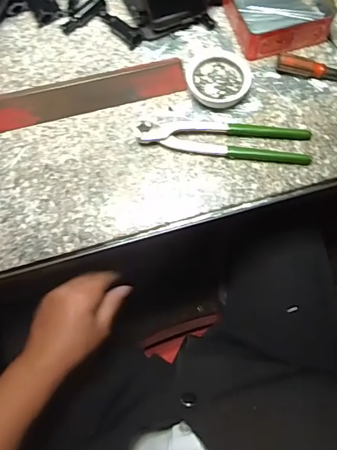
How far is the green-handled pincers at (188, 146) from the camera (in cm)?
47.1
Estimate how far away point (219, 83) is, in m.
0.482
